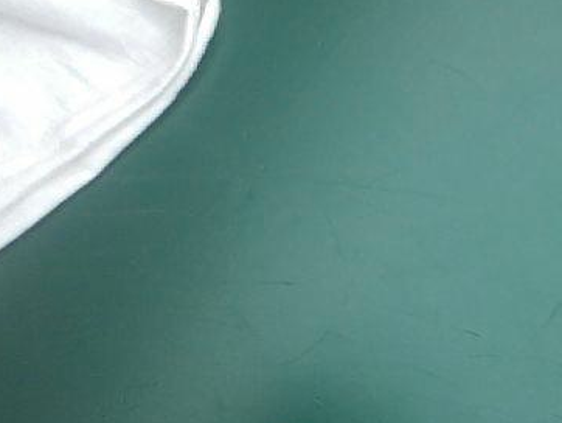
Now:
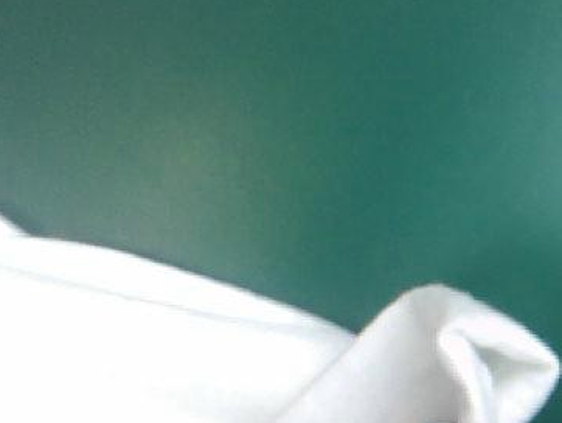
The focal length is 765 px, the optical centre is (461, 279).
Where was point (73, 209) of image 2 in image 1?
out of view
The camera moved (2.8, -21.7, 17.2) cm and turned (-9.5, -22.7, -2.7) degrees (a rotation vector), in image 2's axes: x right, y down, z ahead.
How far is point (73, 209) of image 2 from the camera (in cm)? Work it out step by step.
Match in image 1: out of view, so can't triangulate
Estimated depth ≈ 15.4 cm
